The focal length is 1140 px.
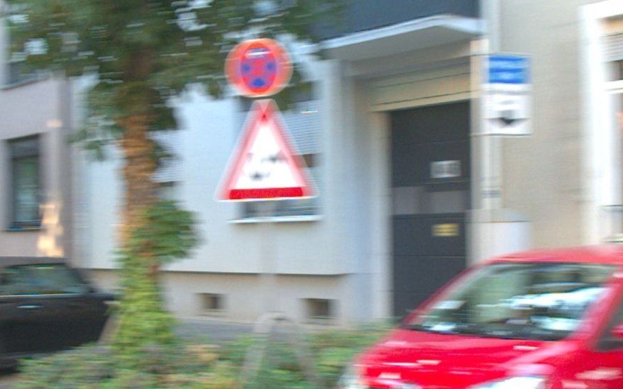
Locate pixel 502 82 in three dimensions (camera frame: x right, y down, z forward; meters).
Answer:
(1.78, -0.99, 10.74)

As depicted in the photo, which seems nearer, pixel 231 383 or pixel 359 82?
pixel 231 383

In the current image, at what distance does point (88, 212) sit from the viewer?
21998 millimetres

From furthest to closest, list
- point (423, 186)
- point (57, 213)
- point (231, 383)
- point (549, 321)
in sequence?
point (57, 213) > point (423, 186) > point (231, 383) > point (549, 321)

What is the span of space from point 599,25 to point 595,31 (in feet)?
0.23

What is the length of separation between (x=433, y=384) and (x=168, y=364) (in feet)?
10.0

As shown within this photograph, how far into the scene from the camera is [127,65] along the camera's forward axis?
9064 mm

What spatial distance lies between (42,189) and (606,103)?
14.2 meters

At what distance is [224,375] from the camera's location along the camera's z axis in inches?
320

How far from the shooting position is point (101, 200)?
21707 mm

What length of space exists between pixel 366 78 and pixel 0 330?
251 inches

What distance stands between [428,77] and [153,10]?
6406 millimetres

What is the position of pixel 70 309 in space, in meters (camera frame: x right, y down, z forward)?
(-2.97, 1.35, 13.83)

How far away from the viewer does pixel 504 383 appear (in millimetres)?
6314

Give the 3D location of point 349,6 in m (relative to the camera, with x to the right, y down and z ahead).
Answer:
(0.42, -2.01, 12.91)

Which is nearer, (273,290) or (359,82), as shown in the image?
(359,82)

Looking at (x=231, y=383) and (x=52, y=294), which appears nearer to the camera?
(x=231, y=383)

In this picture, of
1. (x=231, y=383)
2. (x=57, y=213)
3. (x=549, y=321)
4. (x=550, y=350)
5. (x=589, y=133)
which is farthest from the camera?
(x=57, y=213)

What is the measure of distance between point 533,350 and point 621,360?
58cm

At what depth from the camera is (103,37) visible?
9.41m

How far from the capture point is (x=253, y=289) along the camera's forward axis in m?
18.2

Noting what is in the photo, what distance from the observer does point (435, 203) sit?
52.5 feet

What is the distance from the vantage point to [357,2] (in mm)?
12750
